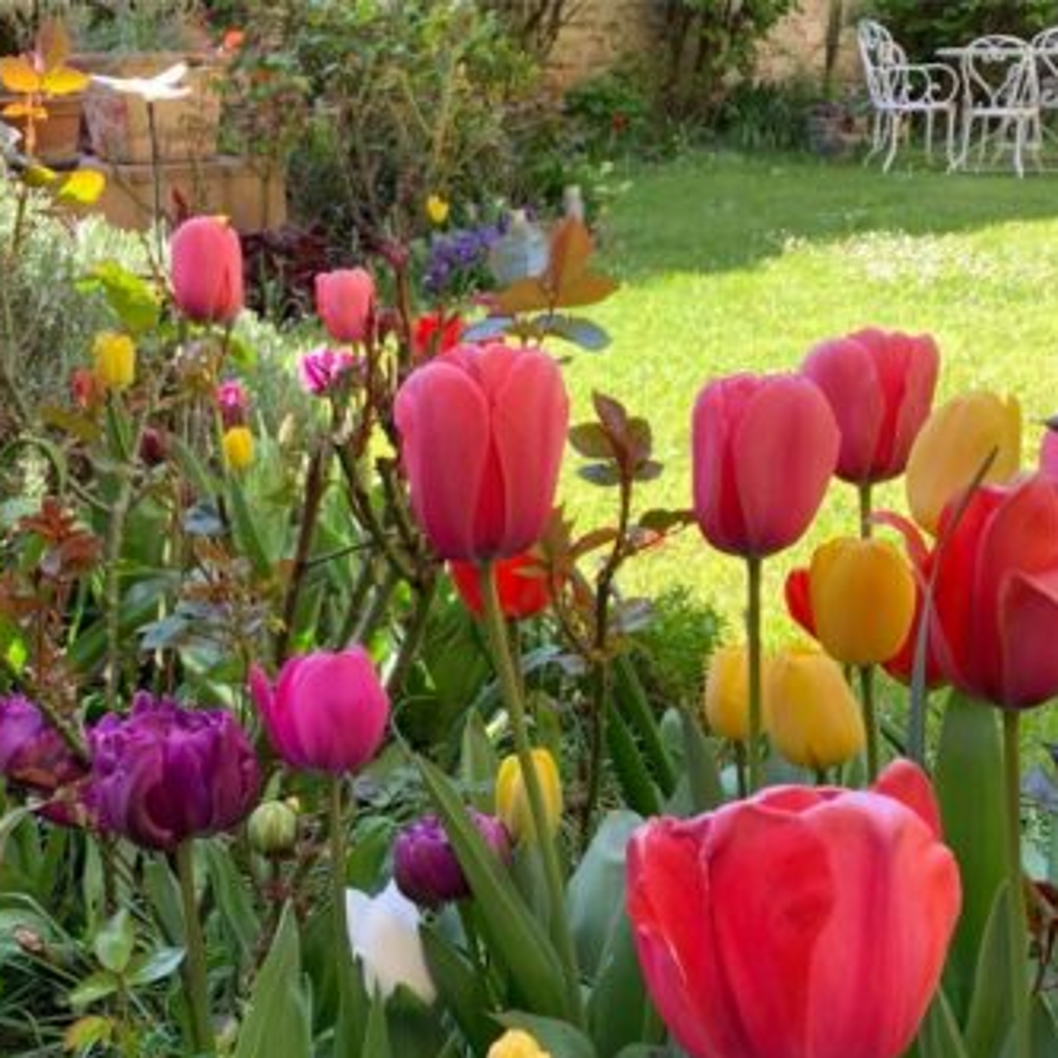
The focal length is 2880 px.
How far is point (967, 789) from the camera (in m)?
1.265
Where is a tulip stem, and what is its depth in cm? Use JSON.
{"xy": [529, 776], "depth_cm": 119.1}
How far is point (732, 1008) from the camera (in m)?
0.937
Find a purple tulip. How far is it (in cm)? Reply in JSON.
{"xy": [169, 773], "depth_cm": 122.4}
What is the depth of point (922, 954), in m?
0.936
